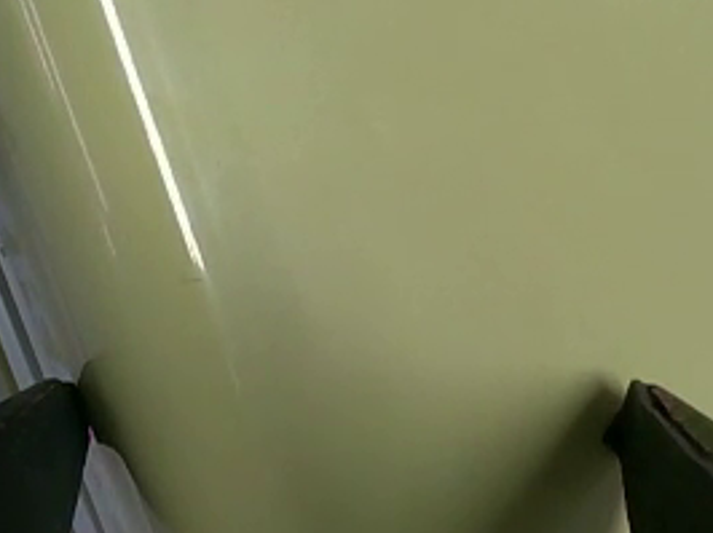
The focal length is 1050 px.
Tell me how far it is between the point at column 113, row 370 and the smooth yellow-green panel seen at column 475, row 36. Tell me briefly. Close to 6.3 cm.
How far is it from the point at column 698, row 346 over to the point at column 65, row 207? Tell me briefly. Around 9.2 cm.
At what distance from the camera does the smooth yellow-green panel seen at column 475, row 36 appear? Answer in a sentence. I'd estimate 13.7 cm.
